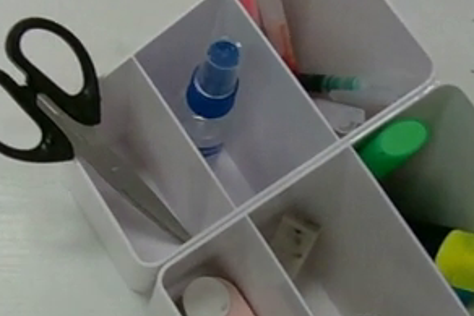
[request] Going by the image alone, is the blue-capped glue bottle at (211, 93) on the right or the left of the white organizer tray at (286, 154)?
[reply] left
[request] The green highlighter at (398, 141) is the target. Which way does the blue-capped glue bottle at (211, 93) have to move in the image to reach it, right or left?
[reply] right
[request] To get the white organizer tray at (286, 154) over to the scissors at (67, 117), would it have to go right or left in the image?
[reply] left
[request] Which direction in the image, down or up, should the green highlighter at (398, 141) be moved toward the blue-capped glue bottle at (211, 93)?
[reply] up
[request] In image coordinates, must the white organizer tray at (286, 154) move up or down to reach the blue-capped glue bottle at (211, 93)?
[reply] up
